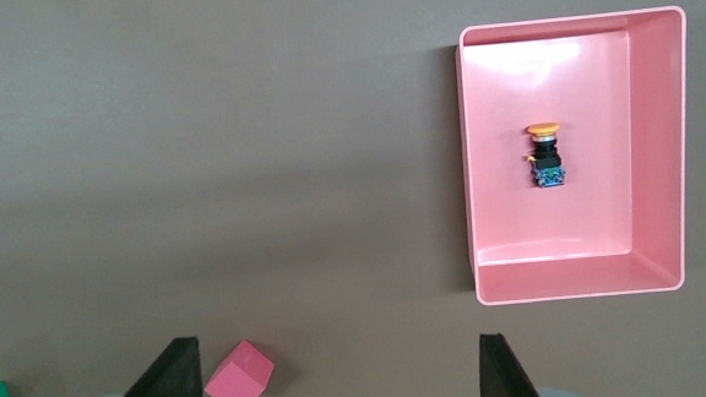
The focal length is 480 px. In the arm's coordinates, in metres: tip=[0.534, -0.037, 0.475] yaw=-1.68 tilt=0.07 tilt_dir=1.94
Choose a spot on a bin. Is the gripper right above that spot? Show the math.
Bin: at (470, 170)
Going straight down, the gripper lands at: (382, 161)
Error right in the image ≈ 0.103 m
Error up in the image ≈ 0.001 m
Image right, in the arm's axes = (cos(yaw), sin(yaw)) = (cos(-1.68), sin(-1.68)) = (-0.109, -0.994)
Image up, in the arm's axes = (-sin(yaw), cos(yaw)) = (0.994, -0.109)
Move = error right * image right + error up * image up = 0.103 * (-0.109, -0.994) + 0.001 * (0.994, -0.109) = (-0.010, -0.102) m
Target = tip + move = (0.534, -0.037) + (-0.010, -0.102) = (0.524, -0.139) m
Length of the move = sqrt((-0.010)^2 + (-0.102)^2) = 0.102 m
Lined up (within 0.02 m)? 0.102 >= 0.02, so no
